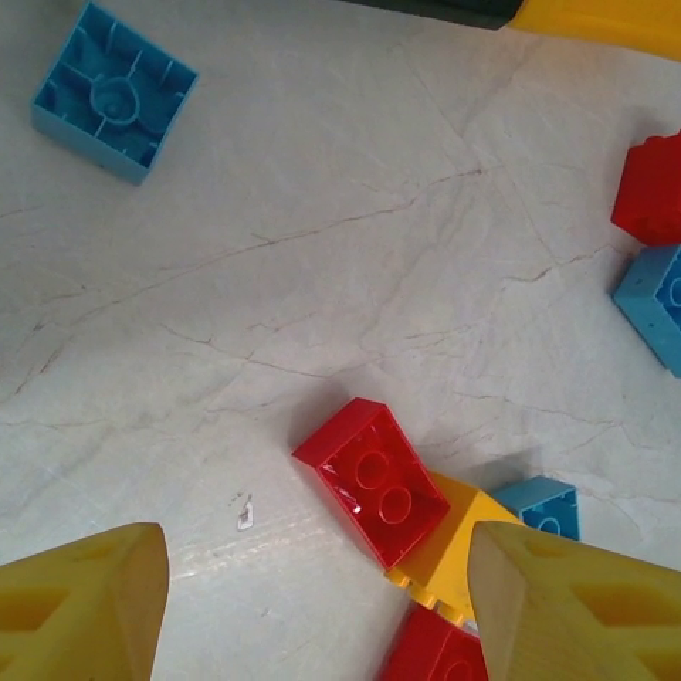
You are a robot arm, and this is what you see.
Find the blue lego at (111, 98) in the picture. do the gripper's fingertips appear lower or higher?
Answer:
Lower
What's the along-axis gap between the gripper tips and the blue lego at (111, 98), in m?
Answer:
0.098 m
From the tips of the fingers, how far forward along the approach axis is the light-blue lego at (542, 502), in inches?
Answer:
3.9 in
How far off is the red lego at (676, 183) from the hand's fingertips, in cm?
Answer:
23.6 cm
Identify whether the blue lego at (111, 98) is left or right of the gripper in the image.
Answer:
Left
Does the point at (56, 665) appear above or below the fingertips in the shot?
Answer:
Below
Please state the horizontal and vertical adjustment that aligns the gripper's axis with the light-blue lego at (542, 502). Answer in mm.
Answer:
Right: 89 mm and down: 78 mm
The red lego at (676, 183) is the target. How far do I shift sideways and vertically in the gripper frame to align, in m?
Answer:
Right: 0.156 m and up: 0.030 m
